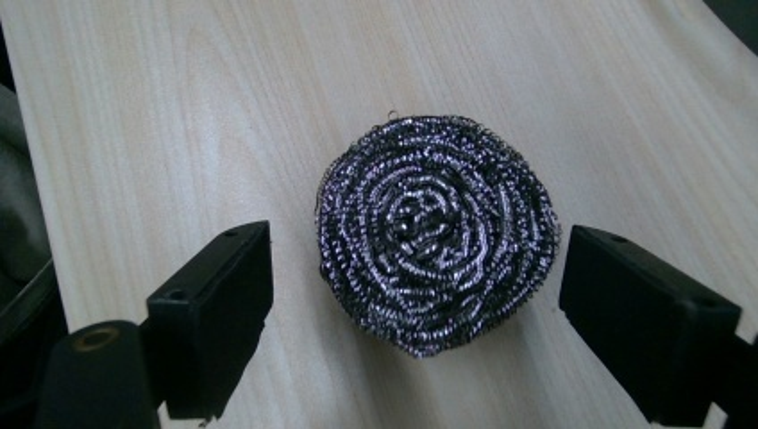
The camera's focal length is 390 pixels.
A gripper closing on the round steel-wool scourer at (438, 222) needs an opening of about 0.055 m.
